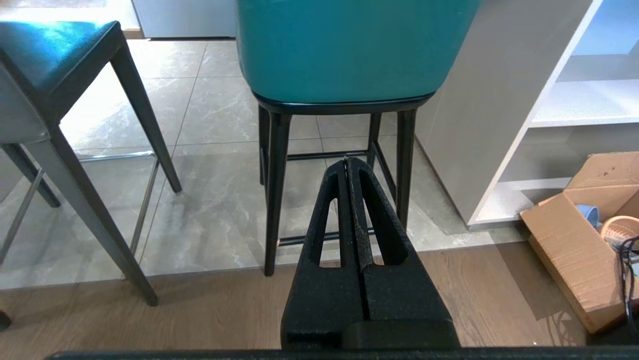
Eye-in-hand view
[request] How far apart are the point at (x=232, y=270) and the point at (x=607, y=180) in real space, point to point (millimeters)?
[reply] 1061 millimeters
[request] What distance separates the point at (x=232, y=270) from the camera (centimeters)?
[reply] 89.8 centimeters
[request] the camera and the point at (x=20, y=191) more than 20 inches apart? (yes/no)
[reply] Yes
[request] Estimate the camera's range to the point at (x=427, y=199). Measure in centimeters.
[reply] 110.9 centimeters
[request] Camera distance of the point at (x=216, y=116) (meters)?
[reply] 1.419 meters
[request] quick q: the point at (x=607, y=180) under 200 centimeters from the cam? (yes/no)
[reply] Yes
